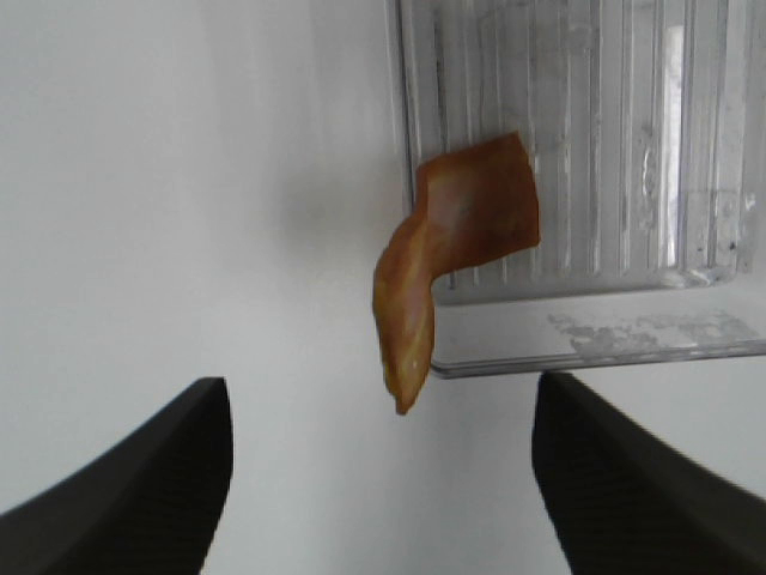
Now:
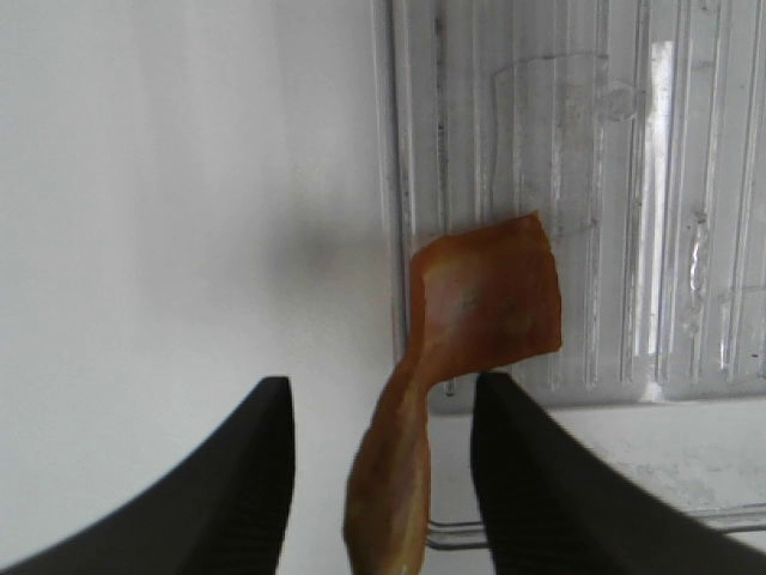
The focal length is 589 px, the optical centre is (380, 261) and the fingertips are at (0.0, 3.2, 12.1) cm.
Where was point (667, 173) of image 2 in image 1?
[619, 96]
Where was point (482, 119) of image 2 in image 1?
[471, 57]
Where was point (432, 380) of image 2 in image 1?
[436, 272]
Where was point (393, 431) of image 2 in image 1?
[402, 252]
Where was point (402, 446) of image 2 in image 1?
[412, 272]
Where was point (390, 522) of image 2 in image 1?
[404, 318]
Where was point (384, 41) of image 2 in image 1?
out of view
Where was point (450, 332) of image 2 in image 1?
[450, 233]
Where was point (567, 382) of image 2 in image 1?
[546, 276]
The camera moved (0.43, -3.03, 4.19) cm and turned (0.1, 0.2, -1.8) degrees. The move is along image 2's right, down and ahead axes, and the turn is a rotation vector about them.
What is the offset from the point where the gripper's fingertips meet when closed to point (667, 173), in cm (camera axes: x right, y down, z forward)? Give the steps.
In image 1: (619, 96)
Lens distortion: small
Without the rotation = (619, 96) rotated by (-0.1, -0.2, 1.8) degrees = (622, 105)
Shift in y = 105 − 173 = -68 px
Pixels from centre = 105 − 261 = -156 px
Depth = (focal length × move down − pixels from centre × move ahead) ÷ shift = (589 × (-3.03) − (-156) × 4.19) ÷ (-68) = (-1784.67 − (-653.64)) ÷ (-68) = -1131.03 ÷ (-68) = 16.6 cm
Right of the camera = (x − centre x) × depth ÷ focal length = (667 − 380) × 16.6 ÷ 589 = 8.1 cm
Down from the camera = (y − centre y) × depth ÷ focal length = (173 − 261) × 16.6 ÷ 589 = -2.5 cm
From the fingertips = (right, down, depth) − fingertips = (8.1, -2.5, 16.6) − (0.0, 3.2, 12.1) = (8.1, -5.7, 4.5) cm
Between the fingers? no
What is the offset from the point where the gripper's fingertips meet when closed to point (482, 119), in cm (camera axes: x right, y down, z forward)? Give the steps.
In image 1: (471, 57)
Lens distortion: small
Without the rotation = (471, 57) rotated by (-0.1, -0.2, 1.8) degrees = (475, 61)
Shift in y = 61 − 119 = -58 px
Pixels from centre = 61 − 261 = -200 px
Depth = (focal length × move down − pixels from centre × move ahead) ÷ shift = (589 × (-3.03) − (-200) × 4.19) ÷ (-58) = (-1784.67 − (-838)) ÷ (-58) = -946.67 ÷ (-58) = 16.3 cm
Right of the camera = (x − centre x) × depth ÷ focal length = (482 − 380) × 16.3 ÷ 589 = 2.8 cm
Down from the camera = (y − centre y) × depth ÷ focal length = (119 − 261) × 16.3 ÷ 589 = -3.9 cm
From the fingertips = (right, down, depth) − fingertips = (2.8, -3.9, 16.3) − (0.0, 3.2, 12.1) = (2.8, -7.1, 4.2) cm
Between the fingers? no
